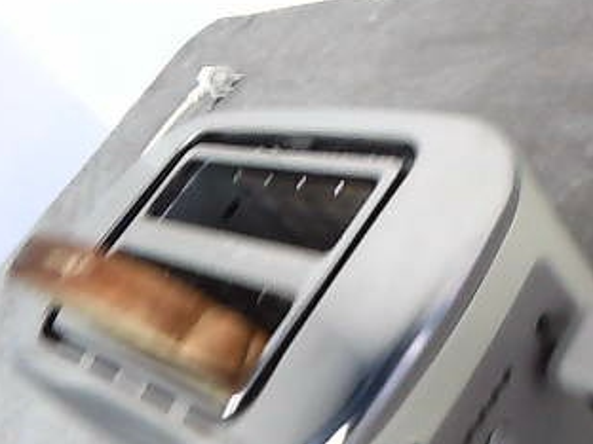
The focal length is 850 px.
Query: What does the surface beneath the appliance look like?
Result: It is a grey surface with a mottled, slightly streaky look.
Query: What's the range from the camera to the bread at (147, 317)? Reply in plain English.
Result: The depth is 29.1 cm.
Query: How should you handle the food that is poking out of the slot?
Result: Grip the bread gently by its exposed end so it doesn't get crushed, and keep it lined up with the slot as you move it.
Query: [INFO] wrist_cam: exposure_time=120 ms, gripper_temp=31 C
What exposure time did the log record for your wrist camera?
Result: 120 ms
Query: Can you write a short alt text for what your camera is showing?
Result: A slice of bread sticking out of a two-slot toaster on a grey surface, seen at a tilted angle.
